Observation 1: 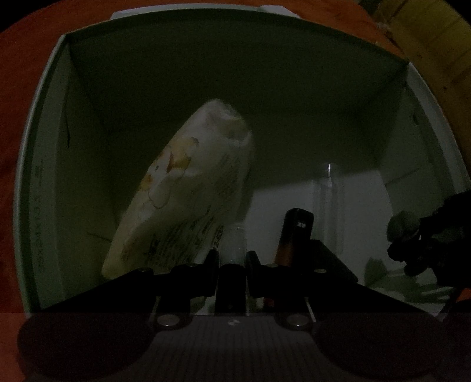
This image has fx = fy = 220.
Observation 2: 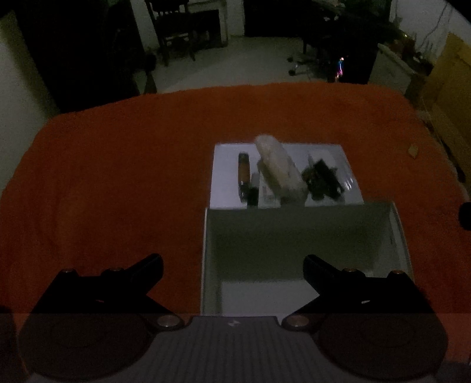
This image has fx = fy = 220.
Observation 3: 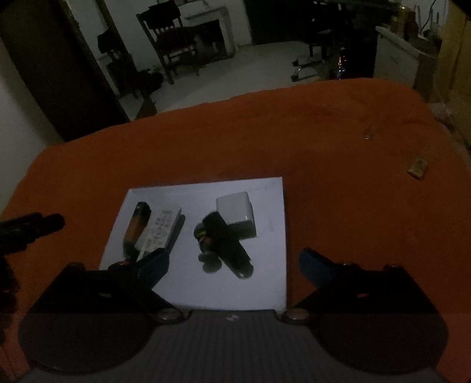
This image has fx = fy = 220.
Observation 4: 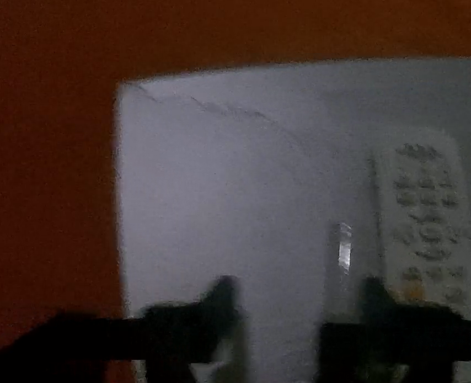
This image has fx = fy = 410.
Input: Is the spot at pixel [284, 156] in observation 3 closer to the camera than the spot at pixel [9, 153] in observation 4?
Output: no
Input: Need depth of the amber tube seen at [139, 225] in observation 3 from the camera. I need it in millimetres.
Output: 413
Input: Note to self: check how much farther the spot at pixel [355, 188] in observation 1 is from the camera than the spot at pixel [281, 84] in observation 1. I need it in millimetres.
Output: 45
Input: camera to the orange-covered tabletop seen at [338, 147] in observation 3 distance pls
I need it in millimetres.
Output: 461
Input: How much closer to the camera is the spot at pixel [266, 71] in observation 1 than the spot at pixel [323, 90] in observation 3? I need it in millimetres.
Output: 410
